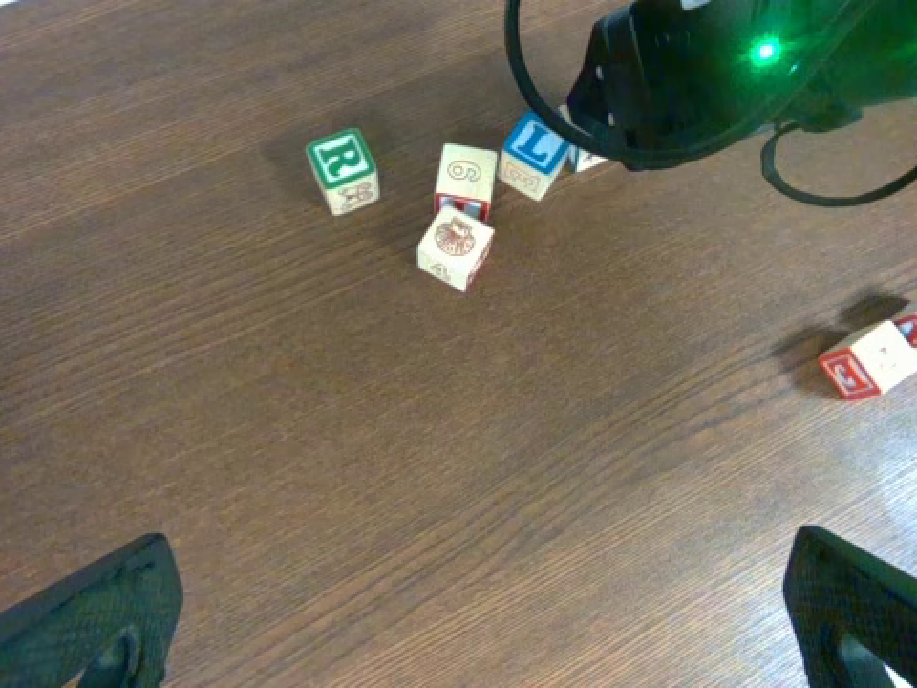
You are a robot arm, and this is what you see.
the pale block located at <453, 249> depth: 32 cm.
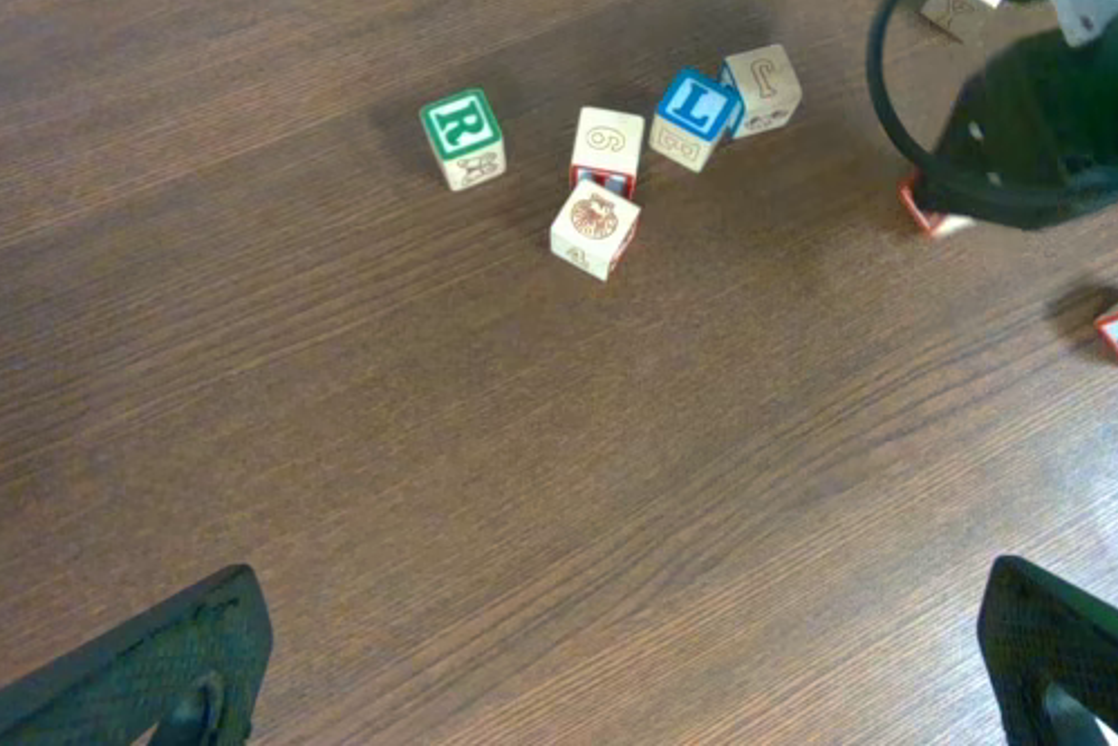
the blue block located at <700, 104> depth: 34 cm.
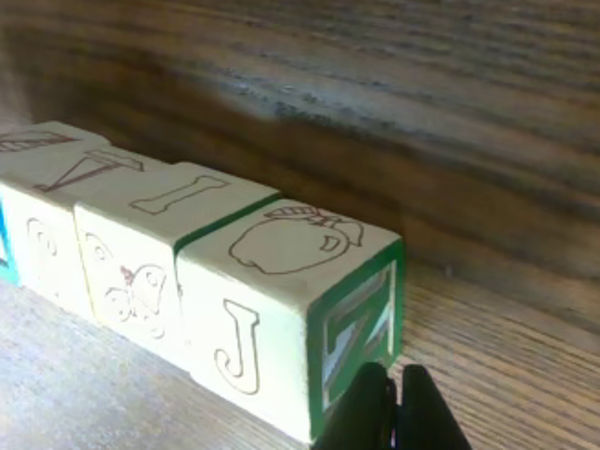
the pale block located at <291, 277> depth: 10 cm.
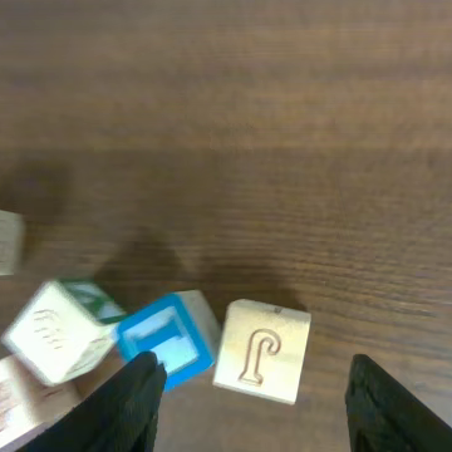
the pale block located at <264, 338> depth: 15 cm.
